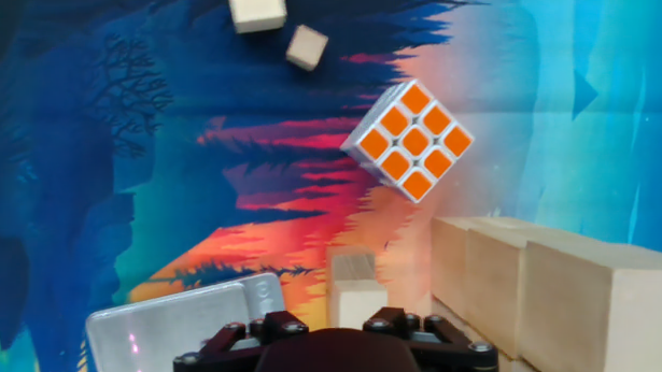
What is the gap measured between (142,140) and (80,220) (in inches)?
2.63

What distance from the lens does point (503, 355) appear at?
0.262m

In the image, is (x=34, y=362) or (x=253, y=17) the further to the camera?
(x=34, y=362)

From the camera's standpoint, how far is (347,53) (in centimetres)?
34.2

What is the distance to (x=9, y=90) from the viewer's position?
0.311 m

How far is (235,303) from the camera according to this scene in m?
0.328

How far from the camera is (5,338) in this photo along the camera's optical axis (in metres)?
0.322

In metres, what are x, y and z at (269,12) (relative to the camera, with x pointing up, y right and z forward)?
(0.107, -0.038, 0.303)

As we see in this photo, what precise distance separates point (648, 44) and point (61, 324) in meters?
0.475

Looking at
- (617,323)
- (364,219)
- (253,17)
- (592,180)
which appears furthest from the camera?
(592,180)

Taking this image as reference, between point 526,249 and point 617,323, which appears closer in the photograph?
point 617,323

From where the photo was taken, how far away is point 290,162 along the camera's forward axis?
1.120ft

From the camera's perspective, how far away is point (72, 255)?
32.4 cm

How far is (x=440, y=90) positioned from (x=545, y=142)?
3.63 inches

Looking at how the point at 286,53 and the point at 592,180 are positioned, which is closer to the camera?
the point at 286,53

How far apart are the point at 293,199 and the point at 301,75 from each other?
0.283ft

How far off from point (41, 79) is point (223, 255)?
0.161 meters

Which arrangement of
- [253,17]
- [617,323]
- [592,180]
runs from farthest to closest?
[592,180]
[253,17]
[617,323]

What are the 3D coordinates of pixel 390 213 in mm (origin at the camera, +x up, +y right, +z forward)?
(-20, 44, 356)

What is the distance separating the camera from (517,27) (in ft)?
1.179

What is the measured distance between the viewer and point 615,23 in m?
0.371

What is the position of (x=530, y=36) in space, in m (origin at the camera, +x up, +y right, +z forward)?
(0.111, 0.148, 0.361)

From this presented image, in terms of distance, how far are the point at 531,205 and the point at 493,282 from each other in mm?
127
